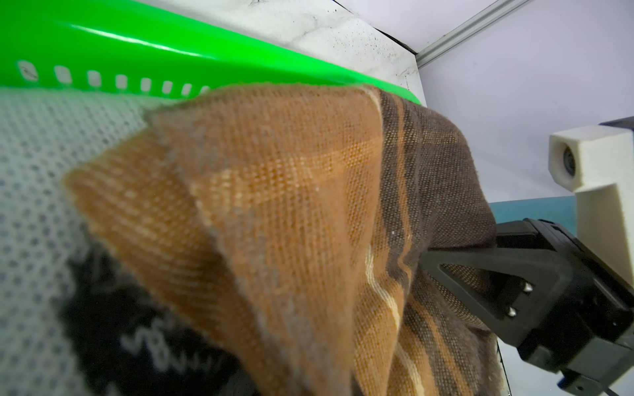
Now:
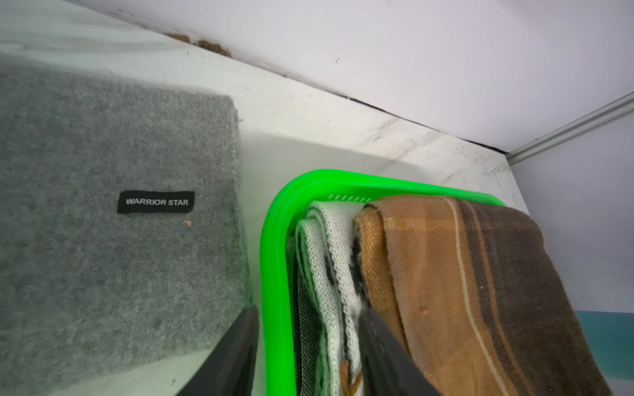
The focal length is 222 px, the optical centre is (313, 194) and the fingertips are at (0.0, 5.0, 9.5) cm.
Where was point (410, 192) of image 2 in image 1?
[302, 80]
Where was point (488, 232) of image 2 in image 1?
[414, 147]
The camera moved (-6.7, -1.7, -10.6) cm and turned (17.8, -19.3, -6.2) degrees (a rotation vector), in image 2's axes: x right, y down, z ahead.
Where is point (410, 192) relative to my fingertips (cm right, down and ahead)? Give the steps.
Match in image 1: (302, 80)
Lens distortion: small, but non-square pixels can throw off triangulation
Depth ≈ 23.3 cm
Right of the camera = (x - centre x) · depth / focal length = (410 - 313) · 23.3 / 222 = 10.2 cm
Down from the camera = (y - centre y) · depth / focal length = (192 - 194) · 23.3 / 222 = -0.2 cm
Offset = (right, down, depth) - fingertips = (10.2, -0.2, 23.3) - (0.0, 5.0, 9.5) = (10.2, -5.2, 13.8) cm
Between the fingers? no
